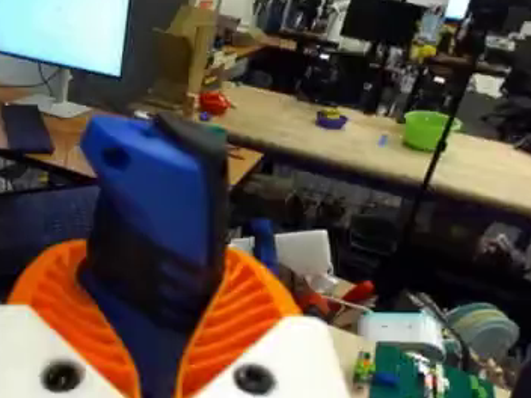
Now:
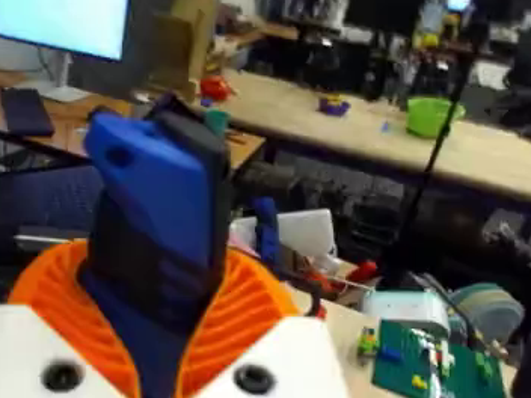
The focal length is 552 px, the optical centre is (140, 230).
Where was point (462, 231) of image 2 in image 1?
[459, 242]
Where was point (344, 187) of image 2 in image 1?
[342, 199]
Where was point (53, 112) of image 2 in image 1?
[53, 128]
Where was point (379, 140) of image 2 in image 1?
[376, 154]
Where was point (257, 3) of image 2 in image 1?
[255, 14]
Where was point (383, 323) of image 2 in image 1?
[379, 346]
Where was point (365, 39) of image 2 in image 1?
[363, 50]
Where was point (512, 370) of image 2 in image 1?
[506, 393]
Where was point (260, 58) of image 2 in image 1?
[258, 68]
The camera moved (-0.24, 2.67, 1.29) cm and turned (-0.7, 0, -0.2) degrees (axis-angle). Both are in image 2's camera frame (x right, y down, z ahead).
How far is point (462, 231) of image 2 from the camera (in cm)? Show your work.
Same point in image 1: (459, 242)
Lens distortion: small
With the camera's turn undone = (459, 242) rotated by (0.7, 0, 0.2) degrees = (459, 236)
Shift in y = 236 − 231 = 5 px, too small to triangulate
Estimated depth ≈ 224.9 cm
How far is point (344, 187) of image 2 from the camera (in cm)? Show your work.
Same point in image 1: (342, 199)
Lens distortion: small
With the camera's turn undone = (342, 199) rotated by (0.7, 0, 0.2) degrees = (342, 193)
Shift in y = 193 − 187 = 6 px, too small to triangulate
Estimated depth ≈ 300.1 cm
